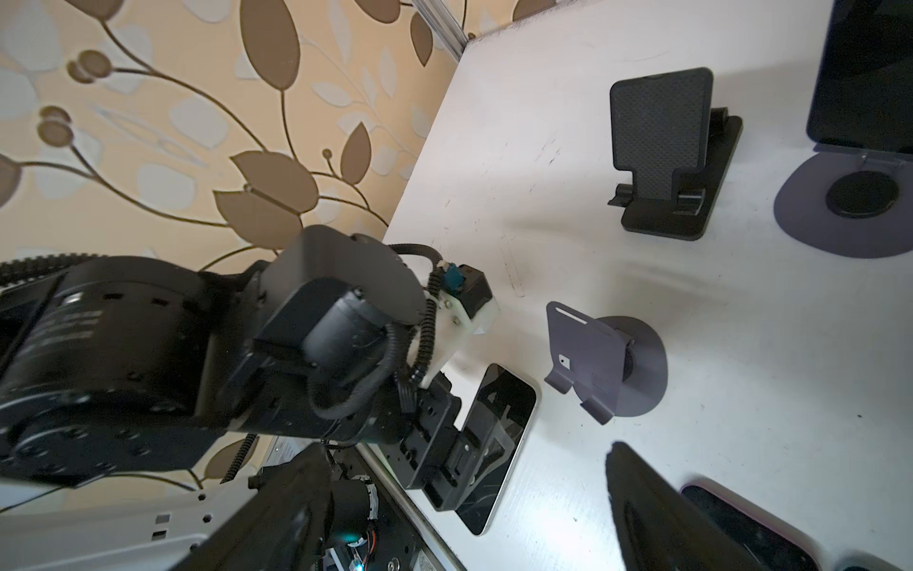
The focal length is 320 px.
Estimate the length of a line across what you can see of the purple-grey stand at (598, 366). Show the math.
True size ~ 9.8 cm
Endpoints: (551, 357), (667, 381)
Apparent size = sqrt((667 - 551)**2 + (381 - 357)**2) = 118 px
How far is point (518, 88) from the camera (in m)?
0.511
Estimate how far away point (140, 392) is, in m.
0.119
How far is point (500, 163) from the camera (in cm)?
47.9
